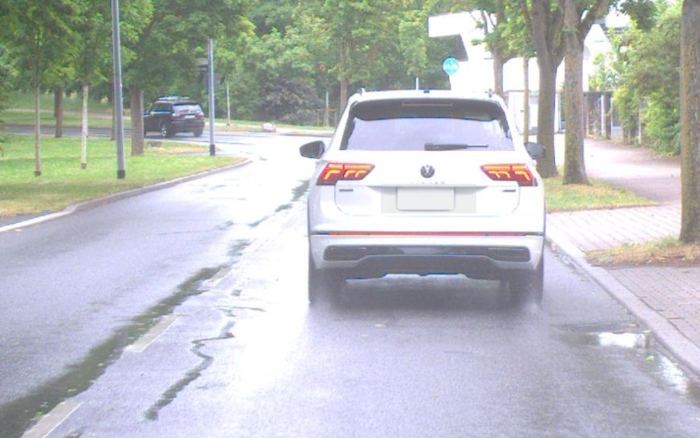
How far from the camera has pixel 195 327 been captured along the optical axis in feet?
62.5

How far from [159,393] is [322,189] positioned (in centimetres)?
529

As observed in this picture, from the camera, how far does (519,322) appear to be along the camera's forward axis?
19527 mm

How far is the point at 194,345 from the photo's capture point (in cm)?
1753

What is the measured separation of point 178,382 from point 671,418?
9.57 ft

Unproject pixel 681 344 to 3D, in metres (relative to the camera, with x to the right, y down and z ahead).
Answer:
(2.16, 0.81, 17.84)

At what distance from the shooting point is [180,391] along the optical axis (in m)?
14.6

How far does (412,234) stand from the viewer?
1980cm

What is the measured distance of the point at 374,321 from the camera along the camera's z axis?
19.8 metres

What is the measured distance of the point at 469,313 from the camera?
19.8m

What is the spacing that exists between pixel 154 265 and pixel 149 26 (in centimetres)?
4256

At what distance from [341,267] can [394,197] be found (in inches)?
25.4

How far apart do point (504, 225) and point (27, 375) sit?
16.6ft

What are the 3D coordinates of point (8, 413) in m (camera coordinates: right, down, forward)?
(-1.69, 0.96, 13.73)

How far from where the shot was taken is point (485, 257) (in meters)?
19.9

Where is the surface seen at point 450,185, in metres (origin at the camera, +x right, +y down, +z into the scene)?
(0.72, -0.24, 19.85)

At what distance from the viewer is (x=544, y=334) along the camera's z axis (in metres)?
18.2
